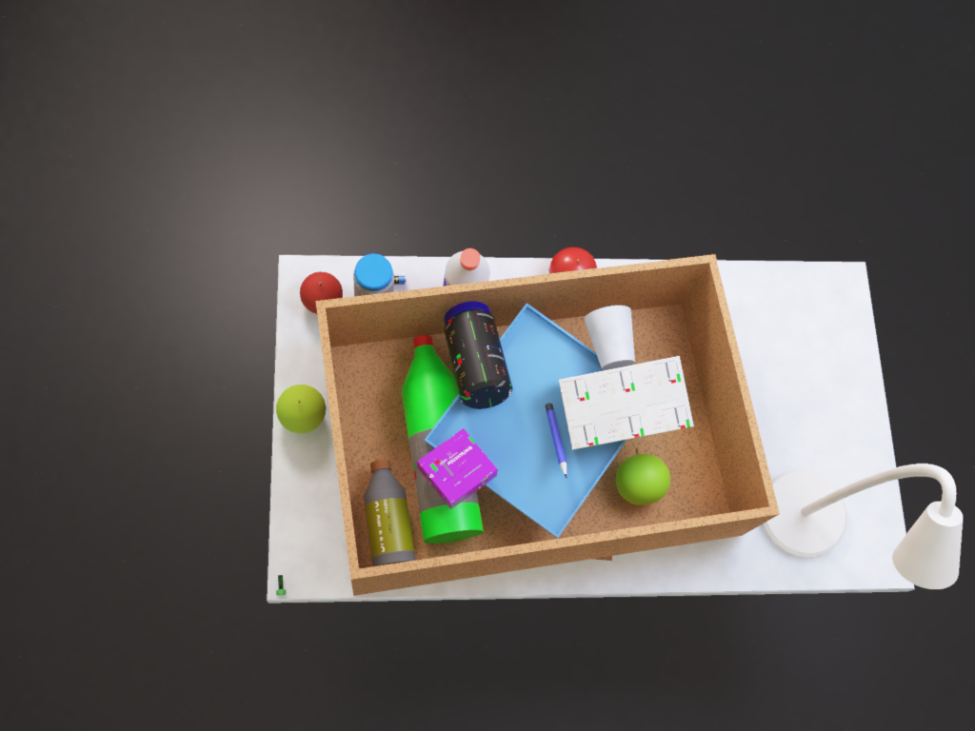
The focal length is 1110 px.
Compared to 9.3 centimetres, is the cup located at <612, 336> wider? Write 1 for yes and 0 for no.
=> 0
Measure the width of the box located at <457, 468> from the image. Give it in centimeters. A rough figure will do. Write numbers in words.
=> nine centimetres
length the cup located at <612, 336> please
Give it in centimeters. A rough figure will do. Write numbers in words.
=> nine centimetres
